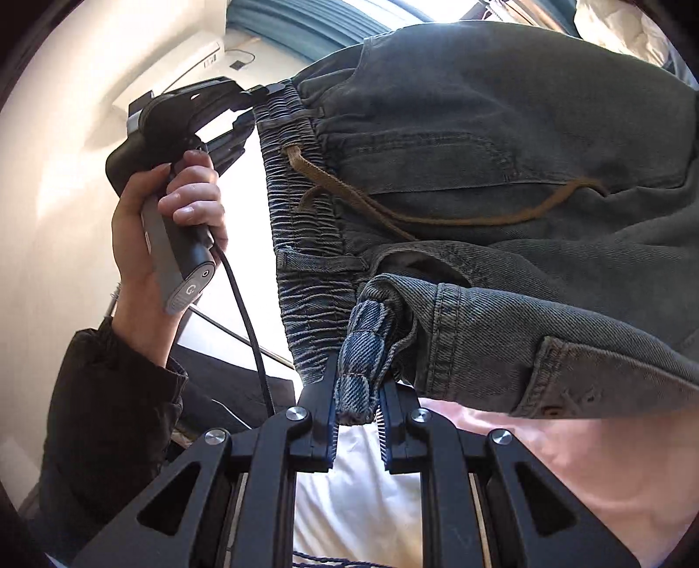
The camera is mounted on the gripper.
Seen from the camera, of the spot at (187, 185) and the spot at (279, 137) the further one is the spot at (279, 137).
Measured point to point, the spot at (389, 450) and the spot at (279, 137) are two hundred twenty-four millimetres apart.
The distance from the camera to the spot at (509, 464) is fifty millimetres.
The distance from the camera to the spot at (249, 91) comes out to one hundred eighty-nine millimetres.
